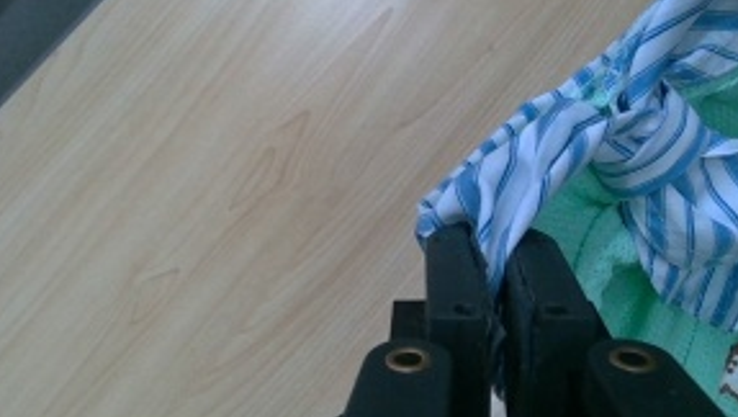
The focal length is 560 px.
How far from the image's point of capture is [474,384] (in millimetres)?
75

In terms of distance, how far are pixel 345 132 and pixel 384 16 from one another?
0.071m

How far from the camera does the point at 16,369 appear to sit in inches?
10.94

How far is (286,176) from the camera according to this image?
0.900 ft

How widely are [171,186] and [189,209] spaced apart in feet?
0.063

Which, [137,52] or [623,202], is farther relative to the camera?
[137,52]

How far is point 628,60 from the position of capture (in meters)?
0.097

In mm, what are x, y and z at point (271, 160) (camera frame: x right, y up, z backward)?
(-47, 23, -281)

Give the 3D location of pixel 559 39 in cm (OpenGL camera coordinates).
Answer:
(8.9, 7.9, -25.8)

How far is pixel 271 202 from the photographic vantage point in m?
0.271

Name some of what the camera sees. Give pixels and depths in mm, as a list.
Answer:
- thin cloth [487, 207]: 93 mm
- knot [639, 124]: 96 mm

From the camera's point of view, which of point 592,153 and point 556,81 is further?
point 556,81

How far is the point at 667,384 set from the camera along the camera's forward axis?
6.0cm

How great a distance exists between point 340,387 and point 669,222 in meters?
0.151

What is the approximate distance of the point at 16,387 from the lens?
27.3 cm

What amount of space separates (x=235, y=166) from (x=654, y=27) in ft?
0.733

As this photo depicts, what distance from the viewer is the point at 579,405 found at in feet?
0.236

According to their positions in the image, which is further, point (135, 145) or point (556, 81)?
point (135, 145)
